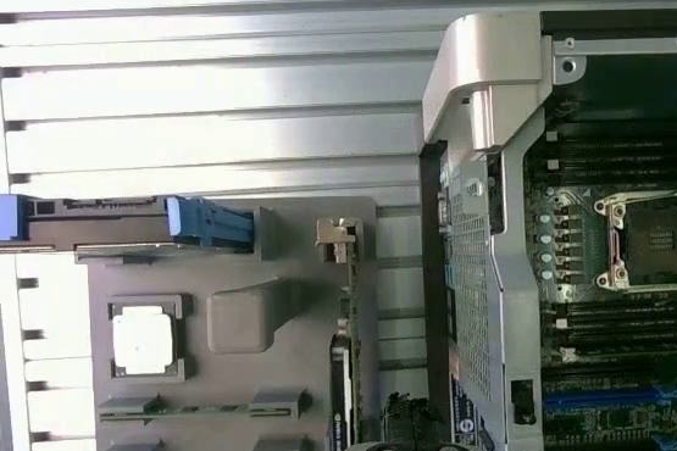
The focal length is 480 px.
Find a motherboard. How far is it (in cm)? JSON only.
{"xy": [654, 215], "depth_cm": 35.8}
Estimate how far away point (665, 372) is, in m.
0.364
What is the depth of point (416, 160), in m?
0.371
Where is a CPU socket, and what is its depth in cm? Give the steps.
Pixel: (662, 243)
Endpoints: (657, 191), (659, 289)
Span in the image = √((659 - 657)² + (289 - 191)²) = 98 px
Actual span ≈ 7.3 cm
Distance = focal length × actual span / span in the image = 480 × 7.3 / 98 = 35.8 cm
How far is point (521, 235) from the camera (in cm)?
22.1
